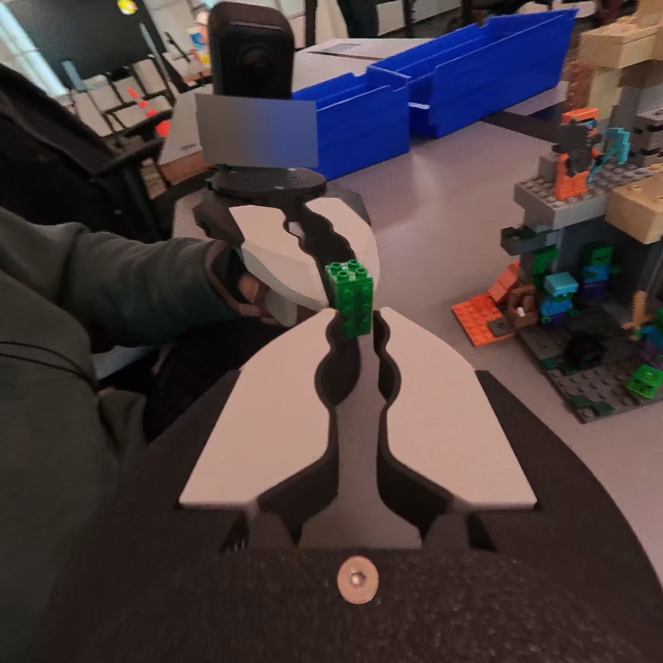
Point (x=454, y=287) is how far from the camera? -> 315 mm.
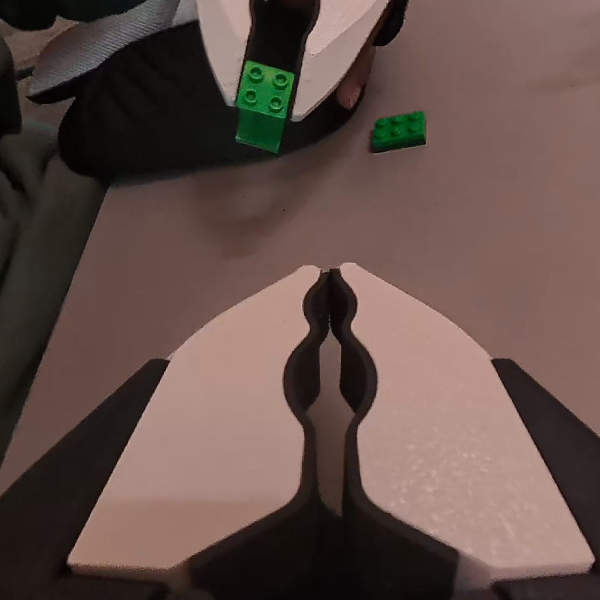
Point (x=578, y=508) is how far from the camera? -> 68 mm.
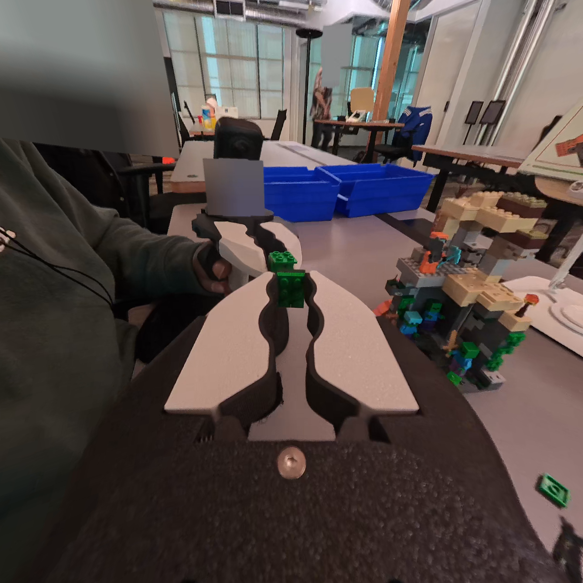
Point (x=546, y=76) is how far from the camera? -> 3398 mm.
